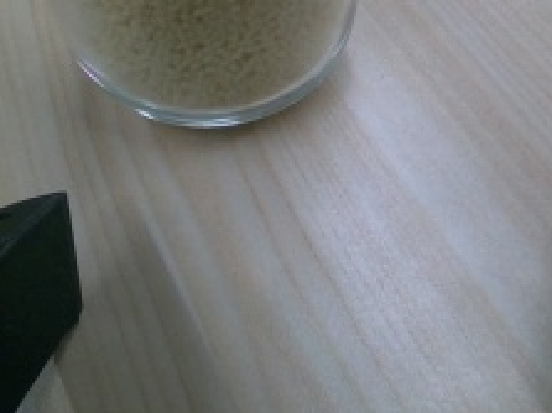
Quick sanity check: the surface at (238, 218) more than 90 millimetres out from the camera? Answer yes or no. Yes.
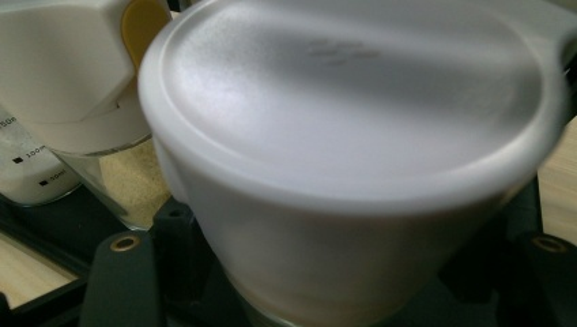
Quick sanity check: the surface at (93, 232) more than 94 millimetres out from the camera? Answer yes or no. Yes.
